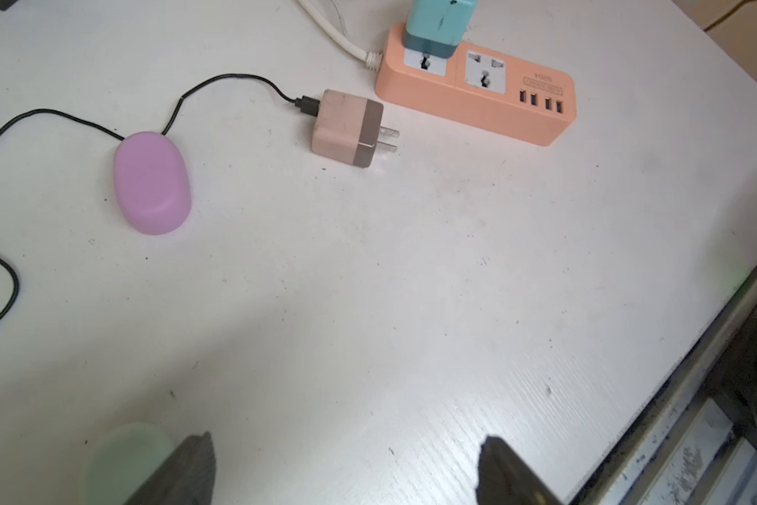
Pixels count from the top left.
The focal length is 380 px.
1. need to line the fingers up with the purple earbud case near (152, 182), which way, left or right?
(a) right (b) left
(b)
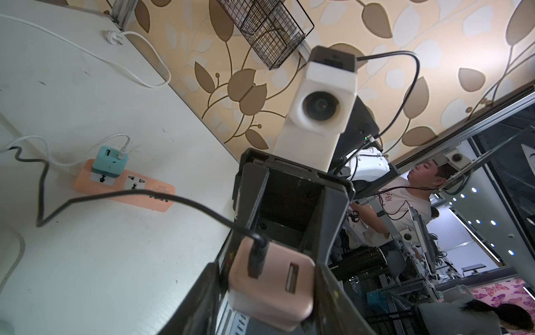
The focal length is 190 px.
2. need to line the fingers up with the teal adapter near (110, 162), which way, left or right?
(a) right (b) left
(b)
